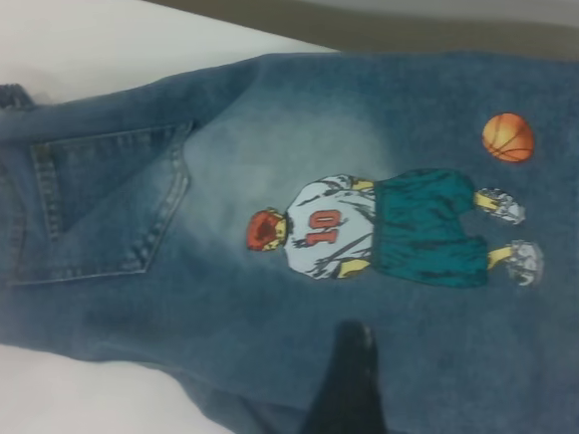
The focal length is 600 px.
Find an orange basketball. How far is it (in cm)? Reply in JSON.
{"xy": [508, 135], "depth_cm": 31.7}
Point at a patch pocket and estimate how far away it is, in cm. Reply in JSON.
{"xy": [112, 187], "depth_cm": 40.3}
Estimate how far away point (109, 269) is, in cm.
36.6
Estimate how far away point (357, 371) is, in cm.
10.1
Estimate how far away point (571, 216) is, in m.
0.302
